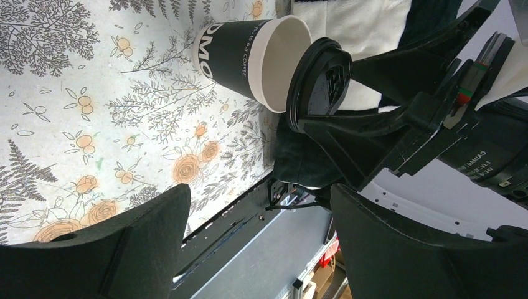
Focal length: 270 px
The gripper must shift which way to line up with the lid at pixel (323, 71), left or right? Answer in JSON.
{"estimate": "right"}
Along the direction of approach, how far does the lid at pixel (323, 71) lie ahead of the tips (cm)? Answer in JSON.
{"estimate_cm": 11.7}
